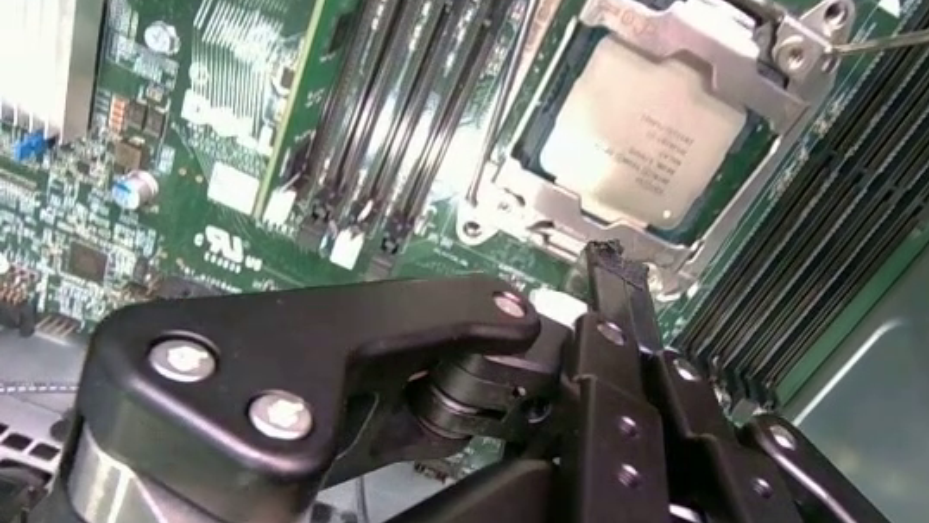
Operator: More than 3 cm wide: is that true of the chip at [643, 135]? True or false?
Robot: true
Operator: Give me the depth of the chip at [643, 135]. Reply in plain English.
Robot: The z-distance from the camera to the chip at [643, 135] is 17.5 cm.
